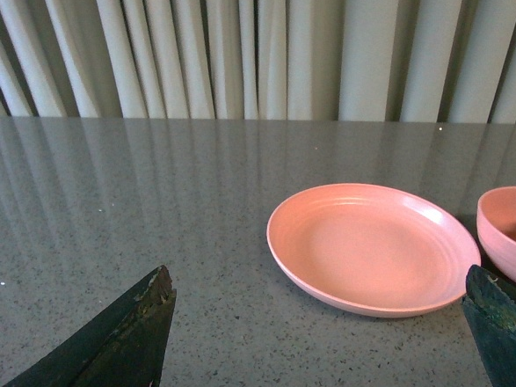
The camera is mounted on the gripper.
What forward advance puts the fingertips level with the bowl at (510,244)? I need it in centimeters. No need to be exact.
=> 14 centimeters
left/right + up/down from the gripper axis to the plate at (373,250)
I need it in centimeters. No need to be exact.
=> 8 centimeters to the right, 15 centimeters down
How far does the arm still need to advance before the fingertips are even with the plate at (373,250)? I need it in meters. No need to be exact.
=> 0.20 meters
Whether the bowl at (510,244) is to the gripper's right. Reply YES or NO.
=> YES
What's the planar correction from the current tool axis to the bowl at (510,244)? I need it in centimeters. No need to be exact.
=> 17 centimeters to the right, 10 centimeters down
